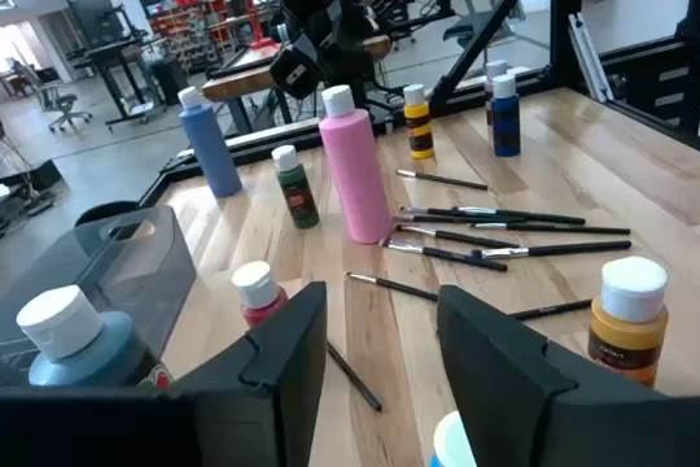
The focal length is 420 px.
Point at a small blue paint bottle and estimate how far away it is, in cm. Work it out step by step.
Pixel: (504, 97)
Opposite edges: (504, 75), (507, 156)
Size in pixels = √((507 - 504)² + (156 - 75)²) = 81 px
True size ≈ 10.0 cm
Distance from the camera = focal length · true size / size in pixels = 420 · 10.0 / 81 = 51.9 cm
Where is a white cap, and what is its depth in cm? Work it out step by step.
Pixel: (58, 319)
Opposite edges: (40, 295), (80, 348)
Size in pixels = √((80 - 40)² + (348 - 295)²) = 66 px
True size ≈ 3.1 cm
Distance from the camera = focal length · true size / size in pixels = 420 · 3.1 / 66 = 19.7 cm
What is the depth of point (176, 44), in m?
5.483
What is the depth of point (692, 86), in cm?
70.4
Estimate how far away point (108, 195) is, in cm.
347.3
